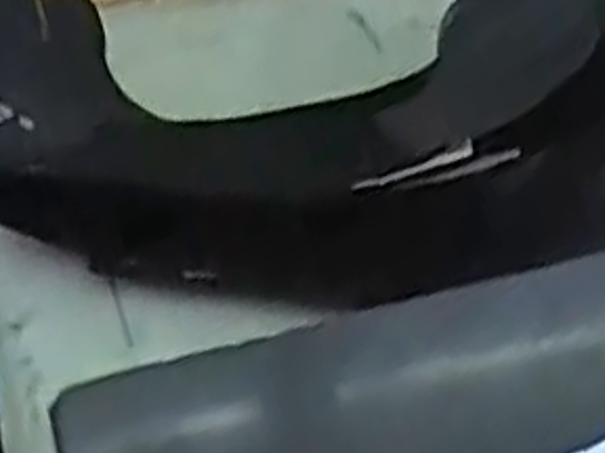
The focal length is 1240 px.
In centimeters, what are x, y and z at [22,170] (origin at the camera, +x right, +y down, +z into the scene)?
(-11.6, -2.3, 51.4)

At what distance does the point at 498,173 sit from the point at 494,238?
31mm

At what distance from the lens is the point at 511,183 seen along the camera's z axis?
0.549m

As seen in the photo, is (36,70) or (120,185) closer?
(120,185)

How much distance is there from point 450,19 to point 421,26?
9.5 centimetres

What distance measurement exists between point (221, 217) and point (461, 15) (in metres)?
0.158

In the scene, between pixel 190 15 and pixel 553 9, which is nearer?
pixel 553 9

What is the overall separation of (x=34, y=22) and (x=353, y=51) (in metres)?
0.174

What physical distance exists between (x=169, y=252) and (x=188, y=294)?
0.064ft

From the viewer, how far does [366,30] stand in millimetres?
687

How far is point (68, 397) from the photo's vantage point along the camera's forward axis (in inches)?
16.81

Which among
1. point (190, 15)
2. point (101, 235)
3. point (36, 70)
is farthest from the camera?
point (190, 15)

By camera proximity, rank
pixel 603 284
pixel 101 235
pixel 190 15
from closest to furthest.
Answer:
pixel 603 284 < pixel 101 235 < pixel 190 15

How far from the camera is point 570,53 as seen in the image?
52.6cm

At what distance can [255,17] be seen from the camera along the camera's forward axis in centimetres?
70.1

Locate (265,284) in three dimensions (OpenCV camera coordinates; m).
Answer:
(-0.016, 0.024, 0.528)

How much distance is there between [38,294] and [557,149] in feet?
0.763

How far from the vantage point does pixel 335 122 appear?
560 mm

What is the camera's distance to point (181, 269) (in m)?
0.510

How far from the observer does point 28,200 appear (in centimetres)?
51.2

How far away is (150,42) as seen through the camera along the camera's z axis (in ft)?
2.122

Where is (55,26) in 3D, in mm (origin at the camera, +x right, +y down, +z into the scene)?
(-119, -97, 597)

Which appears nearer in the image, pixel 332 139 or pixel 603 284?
pixel 603 284
